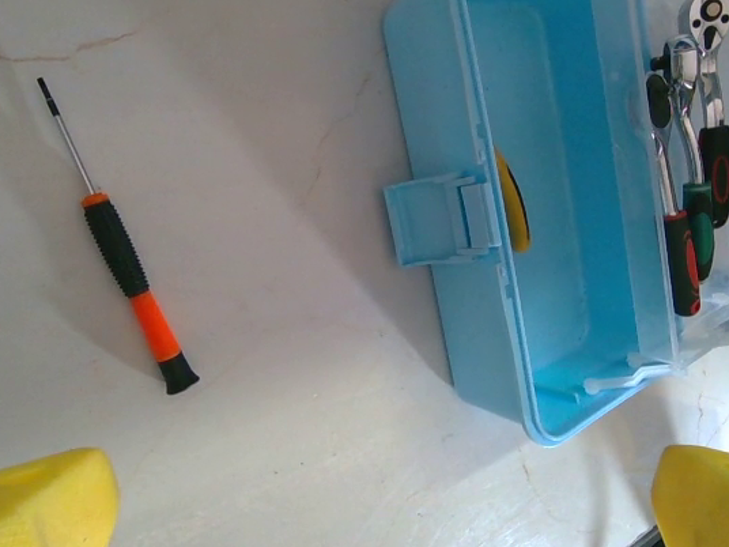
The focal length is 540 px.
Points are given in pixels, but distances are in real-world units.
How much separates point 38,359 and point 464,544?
0.279 meters

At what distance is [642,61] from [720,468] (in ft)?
0.870

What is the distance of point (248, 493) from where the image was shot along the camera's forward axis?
273mm

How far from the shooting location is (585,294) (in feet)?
1.303

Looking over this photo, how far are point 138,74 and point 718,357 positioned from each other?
55.6 cm

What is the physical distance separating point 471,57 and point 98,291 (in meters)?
0.199

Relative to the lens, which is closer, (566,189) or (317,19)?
(317,19)

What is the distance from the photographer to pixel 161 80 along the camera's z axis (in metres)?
0.246

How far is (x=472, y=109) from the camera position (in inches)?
9.93

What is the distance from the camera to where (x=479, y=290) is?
0.281 meters

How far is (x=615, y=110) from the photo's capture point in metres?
0.296

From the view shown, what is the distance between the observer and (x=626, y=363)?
33.9cm

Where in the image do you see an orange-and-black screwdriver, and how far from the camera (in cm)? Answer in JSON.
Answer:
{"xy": [128, 291], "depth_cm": 23.4}

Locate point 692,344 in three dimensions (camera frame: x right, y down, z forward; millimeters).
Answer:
(206, 45, 329)

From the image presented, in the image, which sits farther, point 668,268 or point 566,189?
point 566,189

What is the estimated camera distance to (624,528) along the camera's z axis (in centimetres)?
44.4

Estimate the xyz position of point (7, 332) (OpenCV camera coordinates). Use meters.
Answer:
(-0.145, 0.024, 0.218)

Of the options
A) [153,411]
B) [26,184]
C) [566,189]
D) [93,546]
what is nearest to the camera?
[93,546]
